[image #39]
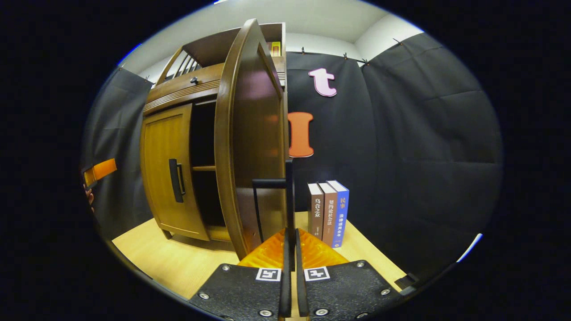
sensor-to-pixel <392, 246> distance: 71 centimeters
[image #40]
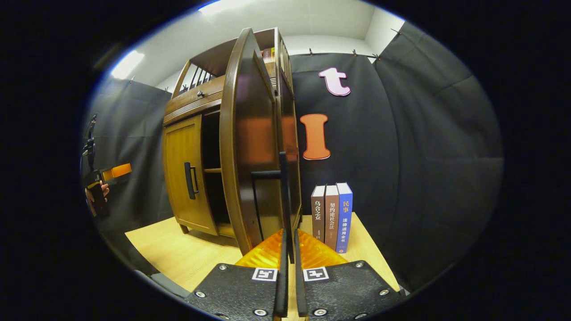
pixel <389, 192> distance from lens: 75 centimeters
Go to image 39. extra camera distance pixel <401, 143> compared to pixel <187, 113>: 39 centimeters
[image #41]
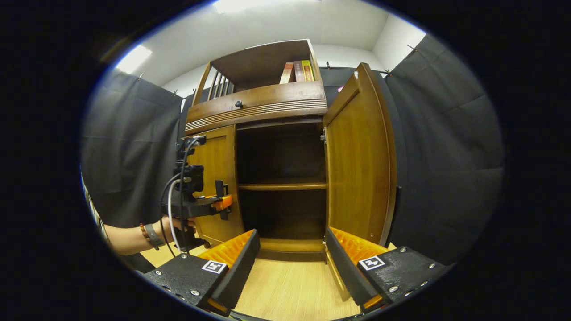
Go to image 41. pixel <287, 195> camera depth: 81 centimeters
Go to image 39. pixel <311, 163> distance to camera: 88 centimeters
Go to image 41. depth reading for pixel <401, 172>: 78 centimeters
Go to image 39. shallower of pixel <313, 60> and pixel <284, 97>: pixel <284, 97>
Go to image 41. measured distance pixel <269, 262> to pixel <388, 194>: 60 centimeters
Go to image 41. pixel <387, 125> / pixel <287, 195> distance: 74 centimeters
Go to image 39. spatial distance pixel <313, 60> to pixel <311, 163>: 91 centimeters
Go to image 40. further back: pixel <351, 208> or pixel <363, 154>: pixel <363, 154>
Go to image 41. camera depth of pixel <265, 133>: 59 centimeters
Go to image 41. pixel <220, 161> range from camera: 46 centimeters
